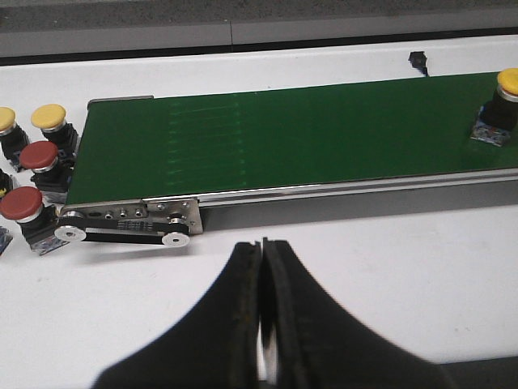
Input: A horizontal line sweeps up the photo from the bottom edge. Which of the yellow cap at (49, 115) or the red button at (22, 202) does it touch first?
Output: The red button.
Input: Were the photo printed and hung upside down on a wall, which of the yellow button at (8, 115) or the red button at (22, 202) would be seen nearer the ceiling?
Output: The red button.
